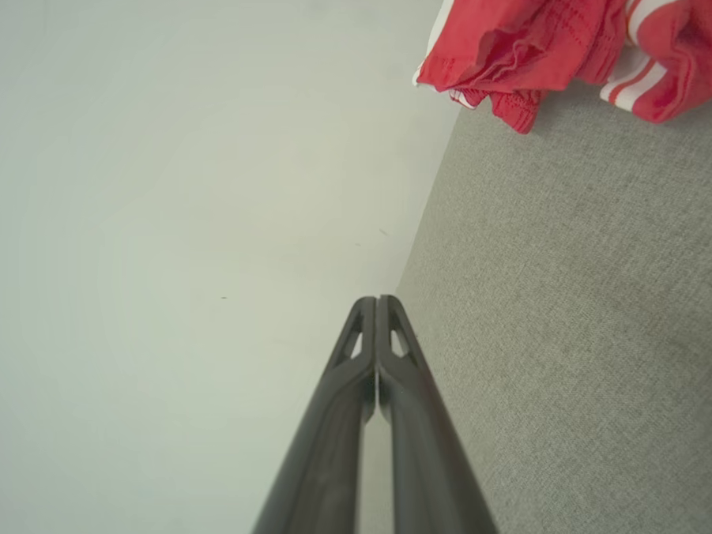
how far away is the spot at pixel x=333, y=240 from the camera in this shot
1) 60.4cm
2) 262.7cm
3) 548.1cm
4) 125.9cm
1) 60.4cm
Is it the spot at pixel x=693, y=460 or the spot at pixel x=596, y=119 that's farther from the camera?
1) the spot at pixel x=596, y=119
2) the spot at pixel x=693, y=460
1) the spot at pixel x=596, y=119
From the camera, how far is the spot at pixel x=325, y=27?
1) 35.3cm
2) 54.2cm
2) 54.2cm
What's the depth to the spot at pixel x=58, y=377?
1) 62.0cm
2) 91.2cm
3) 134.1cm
1) 62.0cm
